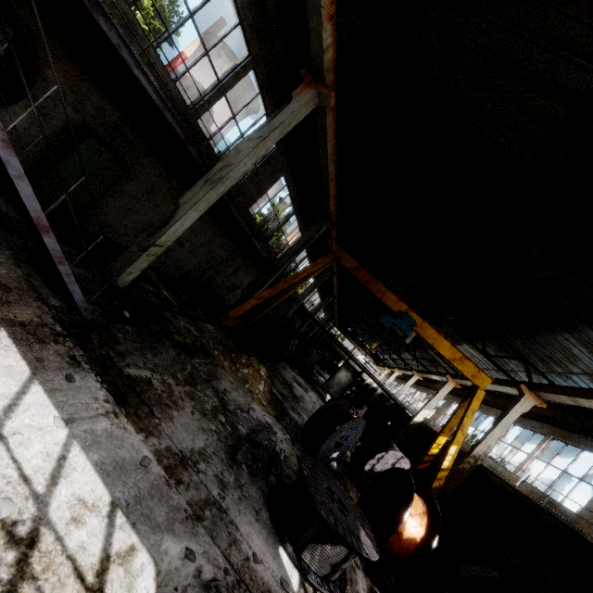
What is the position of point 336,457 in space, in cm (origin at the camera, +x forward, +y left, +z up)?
(1015, -138, -550)

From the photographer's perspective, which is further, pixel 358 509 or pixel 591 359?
pixel 591 359

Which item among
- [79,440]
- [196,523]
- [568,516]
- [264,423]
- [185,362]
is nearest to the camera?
[79,440]

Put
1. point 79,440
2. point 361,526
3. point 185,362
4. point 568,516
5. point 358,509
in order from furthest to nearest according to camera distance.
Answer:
1. point 568,516
2. point 185,362
3. point 358,509
4. point 361,526
5. point 79,440

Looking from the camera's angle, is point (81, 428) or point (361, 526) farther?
point (361, 526)

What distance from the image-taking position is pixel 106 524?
2.98 metres

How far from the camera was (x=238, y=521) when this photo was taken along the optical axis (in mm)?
4551

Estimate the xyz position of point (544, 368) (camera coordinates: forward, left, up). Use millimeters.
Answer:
(14195, -11866, -3438)

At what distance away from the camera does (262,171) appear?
1370 cm

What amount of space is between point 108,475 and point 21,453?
92cm

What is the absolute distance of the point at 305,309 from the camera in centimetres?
2589

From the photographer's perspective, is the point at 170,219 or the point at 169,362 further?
the point at 170,219

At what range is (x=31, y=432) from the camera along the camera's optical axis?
3094 millimetres

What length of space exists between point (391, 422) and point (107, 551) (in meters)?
37.6

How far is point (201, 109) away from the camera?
9.32 meters

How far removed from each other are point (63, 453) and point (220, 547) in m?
2.32

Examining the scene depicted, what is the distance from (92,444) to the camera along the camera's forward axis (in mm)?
3580

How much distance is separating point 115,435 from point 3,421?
1.27 metres

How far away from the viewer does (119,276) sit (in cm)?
758

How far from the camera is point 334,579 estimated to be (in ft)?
16.9

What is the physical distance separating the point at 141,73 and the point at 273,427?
905 cm

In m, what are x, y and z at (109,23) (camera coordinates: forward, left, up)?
(4.54, 2.86, 4.18)

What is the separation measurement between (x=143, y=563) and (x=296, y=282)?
1333cm
